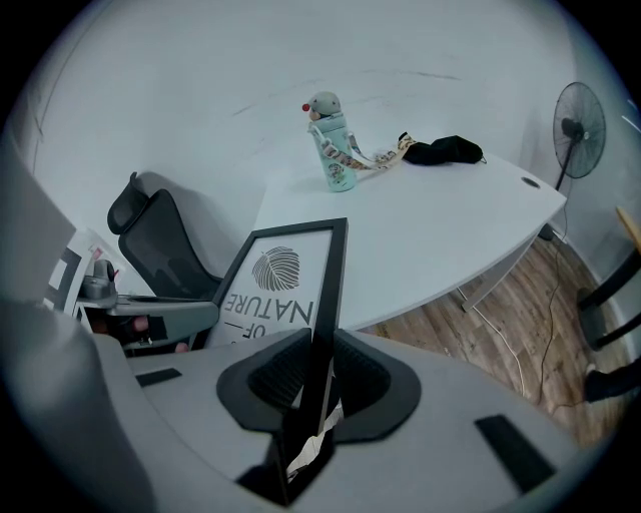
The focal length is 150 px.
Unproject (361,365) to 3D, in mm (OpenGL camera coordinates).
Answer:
(22, -62, -72)

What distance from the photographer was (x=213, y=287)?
566 millimetres

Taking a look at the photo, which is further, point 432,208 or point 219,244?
point 219,244

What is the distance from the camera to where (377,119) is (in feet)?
1.478

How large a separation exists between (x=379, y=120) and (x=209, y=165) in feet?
2.252

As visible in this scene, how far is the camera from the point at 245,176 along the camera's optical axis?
0.535 metres

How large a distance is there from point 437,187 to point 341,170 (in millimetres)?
220

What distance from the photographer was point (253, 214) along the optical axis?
657 millimetres

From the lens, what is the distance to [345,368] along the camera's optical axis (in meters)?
0.086

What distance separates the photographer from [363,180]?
369mm

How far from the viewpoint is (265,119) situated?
405mm

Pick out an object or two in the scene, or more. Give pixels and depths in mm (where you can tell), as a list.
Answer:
- black standing fan (580, 131)
- crumpled black cloth (446, 151): 300 mm
- small plush toy (326, 103)

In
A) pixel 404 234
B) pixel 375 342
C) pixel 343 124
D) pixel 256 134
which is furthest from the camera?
pixel 256 134

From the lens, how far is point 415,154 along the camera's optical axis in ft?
1.180

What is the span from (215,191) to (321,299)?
2.256ft

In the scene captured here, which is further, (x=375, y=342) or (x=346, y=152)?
(x=346, y=152)

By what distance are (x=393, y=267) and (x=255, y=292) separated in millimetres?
168

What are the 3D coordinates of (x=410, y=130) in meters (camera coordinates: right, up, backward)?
(0.379, 0.528, -0.480)
